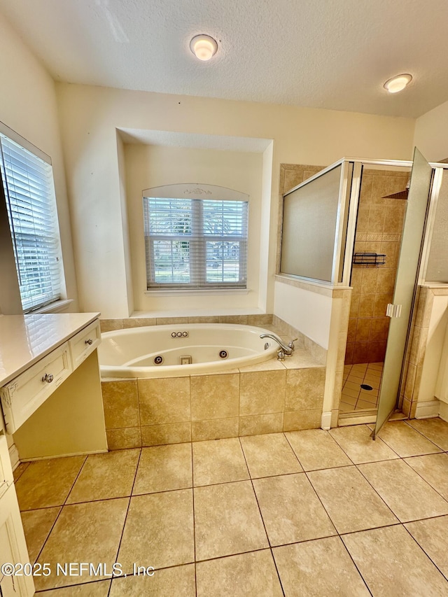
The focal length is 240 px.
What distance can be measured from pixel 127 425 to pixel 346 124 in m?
3.17

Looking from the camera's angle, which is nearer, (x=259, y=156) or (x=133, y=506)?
(x=133, y=506)

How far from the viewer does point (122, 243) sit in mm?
2250

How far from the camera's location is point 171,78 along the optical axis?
6.17 feet

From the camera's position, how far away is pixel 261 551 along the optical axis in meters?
1.01

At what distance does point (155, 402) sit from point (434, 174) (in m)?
2.37

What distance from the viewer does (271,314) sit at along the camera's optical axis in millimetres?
2578

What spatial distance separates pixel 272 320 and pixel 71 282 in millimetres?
1989

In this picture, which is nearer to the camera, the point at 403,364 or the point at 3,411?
the point at 3,411

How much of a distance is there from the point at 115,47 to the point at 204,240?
156cm

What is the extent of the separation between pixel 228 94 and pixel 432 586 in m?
3.17

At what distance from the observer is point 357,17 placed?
4.55 feet

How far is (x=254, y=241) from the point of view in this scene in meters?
2.71

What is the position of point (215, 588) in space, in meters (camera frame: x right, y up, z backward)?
(-0.03, -1.09, -0.89)

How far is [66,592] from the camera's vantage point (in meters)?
0.88

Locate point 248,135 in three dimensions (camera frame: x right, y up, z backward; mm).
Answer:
(230, 1508, -2209)

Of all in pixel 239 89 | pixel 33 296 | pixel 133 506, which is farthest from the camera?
pixel 239 89

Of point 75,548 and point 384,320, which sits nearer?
point 75,548

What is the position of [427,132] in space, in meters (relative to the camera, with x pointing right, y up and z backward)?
(1.97, 1.61, -2.32)

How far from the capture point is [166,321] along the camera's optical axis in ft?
7.93

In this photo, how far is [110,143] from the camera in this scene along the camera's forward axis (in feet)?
6.89

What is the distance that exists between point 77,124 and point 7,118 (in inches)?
28.3

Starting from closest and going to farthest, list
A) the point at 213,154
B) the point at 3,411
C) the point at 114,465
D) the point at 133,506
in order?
the point at 3,411 < the point at 133,506 < the point at 114,465 < the point at 213,154
